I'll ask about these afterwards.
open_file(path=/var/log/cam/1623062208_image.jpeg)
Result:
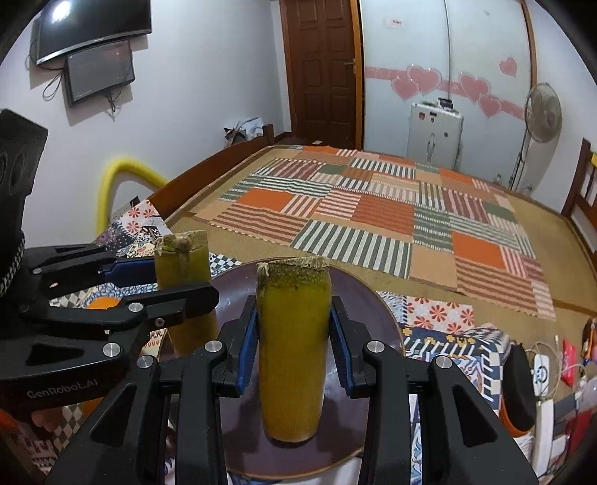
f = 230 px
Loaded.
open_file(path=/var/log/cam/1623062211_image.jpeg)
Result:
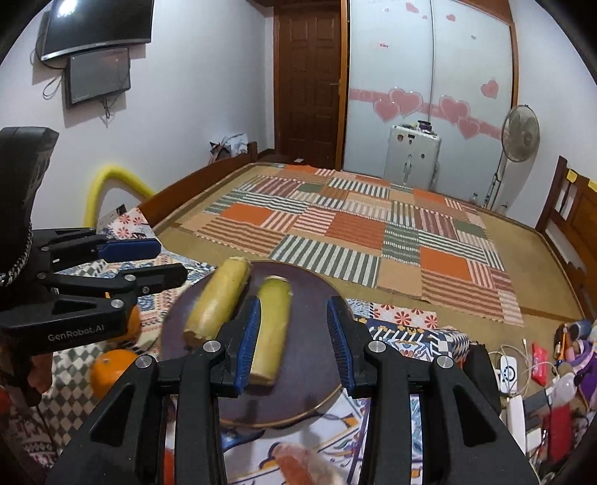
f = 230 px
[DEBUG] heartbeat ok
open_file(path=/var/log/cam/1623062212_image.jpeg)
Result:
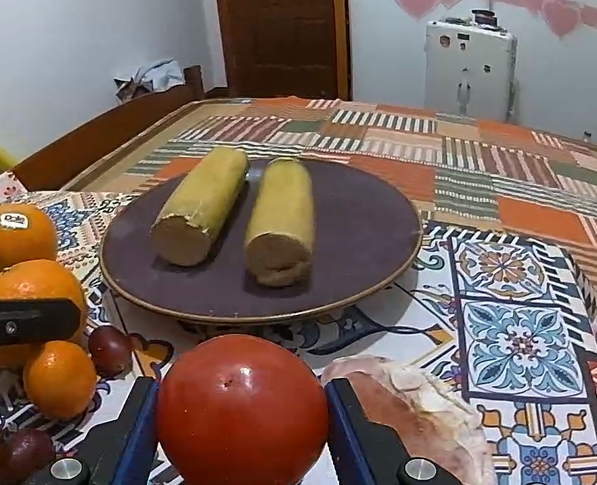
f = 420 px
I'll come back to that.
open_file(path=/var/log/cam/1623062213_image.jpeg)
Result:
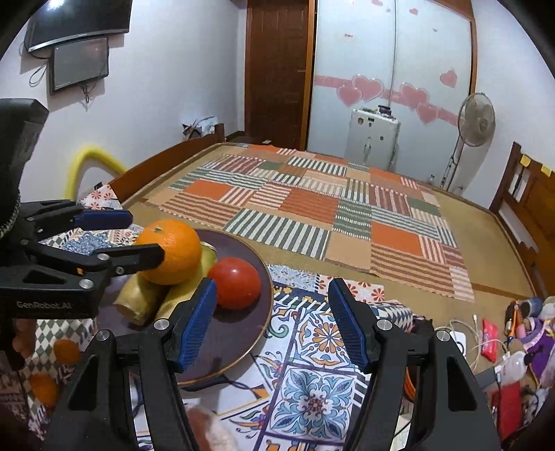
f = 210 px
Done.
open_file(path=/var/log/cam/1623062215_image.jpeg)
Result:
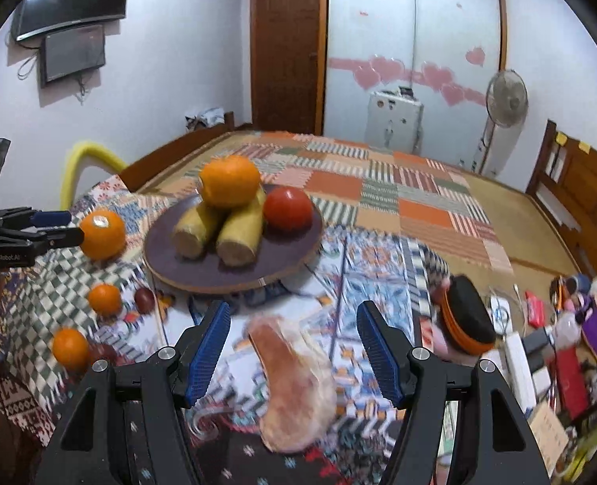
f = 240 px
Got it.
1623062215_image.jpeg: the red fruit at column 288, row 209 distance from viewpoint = 23.8 cm
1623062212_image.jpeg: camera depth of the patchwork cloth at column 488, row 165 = 88.1 cm
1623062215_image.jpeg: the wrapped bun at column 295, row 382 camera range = 13.3 cm
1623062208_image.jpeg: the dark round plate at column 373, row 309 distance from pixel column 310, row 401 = 10.1 cm
